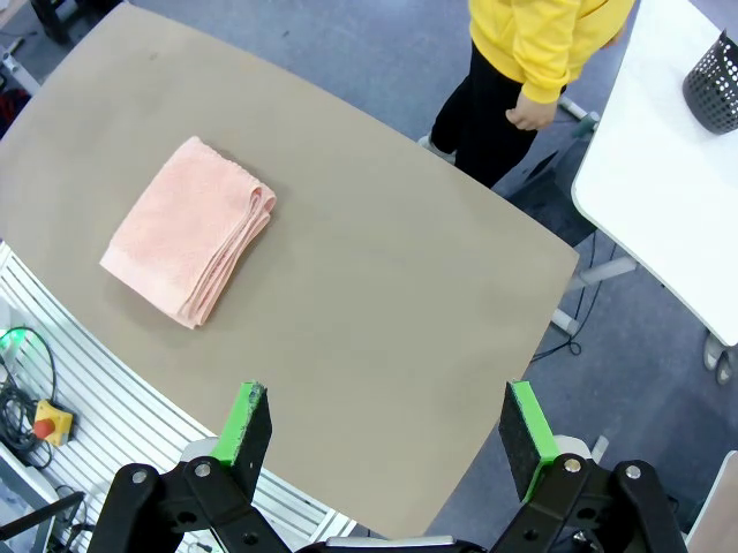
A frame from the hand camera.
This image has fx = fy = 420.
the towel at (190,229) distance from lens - 23.4 inches.
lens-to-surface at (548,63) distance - 23.9 inches.
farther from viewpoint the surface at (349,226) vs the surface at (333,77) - The surface at (333,77).
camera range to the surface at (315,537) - 28.1 inches.
